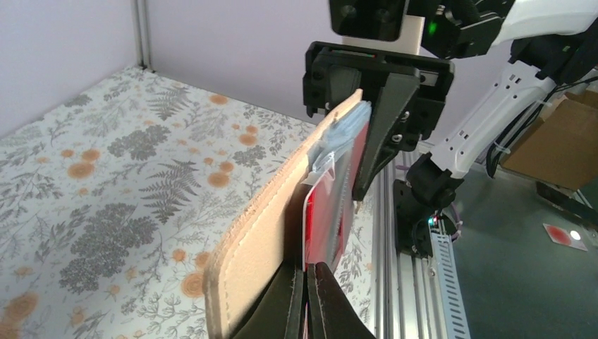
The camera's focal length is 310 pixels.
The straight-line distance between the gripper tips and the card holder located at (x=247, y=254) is 3.1cm.
